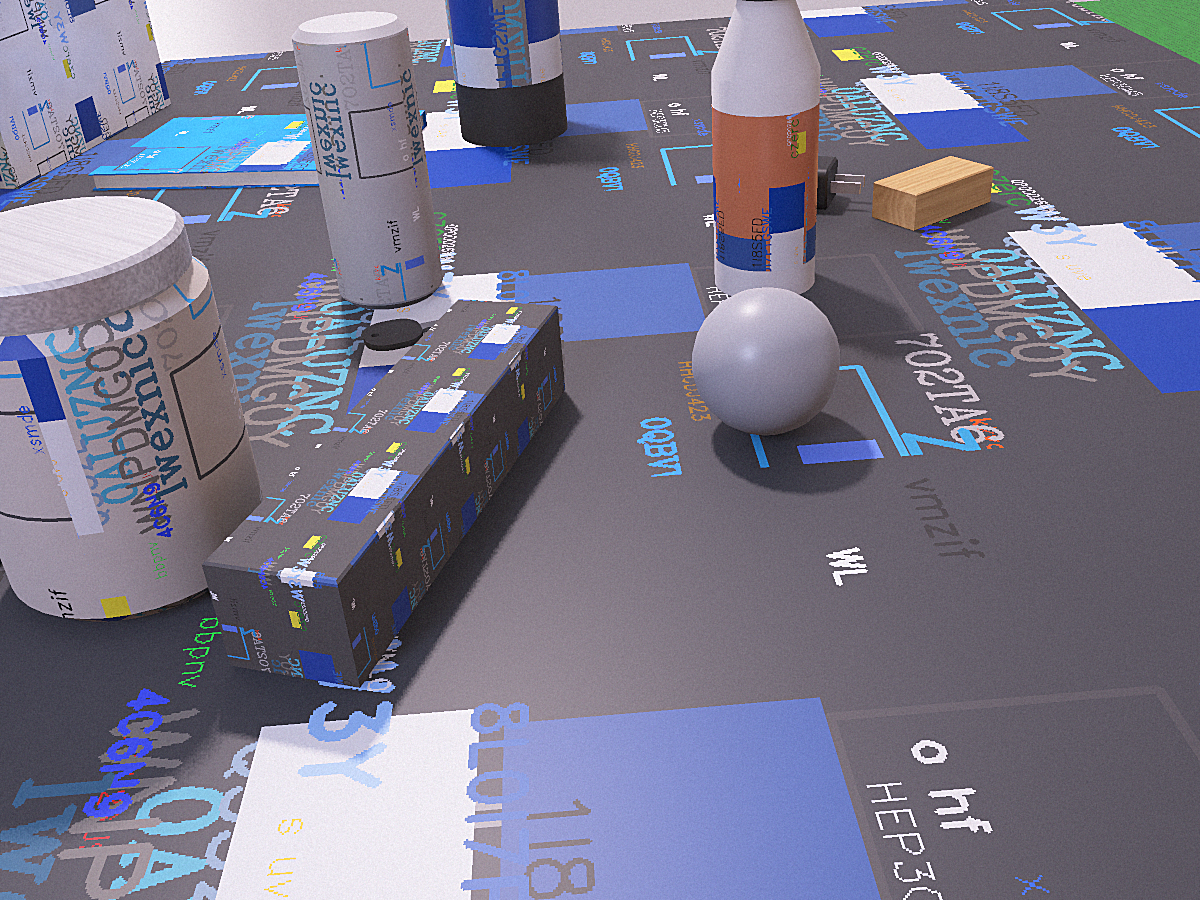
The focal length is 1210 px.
### The point at (822, 299) and the book seen at (217, 155): which of them is farther from the lens?
The book seen at (217, 155)

### Range to the box seen at (386, 496) in centimetres?
37.7cm

### what is distance of the block seen at (932, 192) to the camera
[centimetres]
64.3cm

### which of the point at (393, 456) and the point at (549, 394) does the camera see from farther away
The point at (549, 394)

### The point at (694, 369) or the jar seen at (113, 411): which one is nearer the camera?
The jar seen at (113, 411)

### The point at (494, 491) — depth in centimetres?
44.8cm

### how far away is the point at (200, 442) from the camera in this shot
[centimetres]
38.2cm

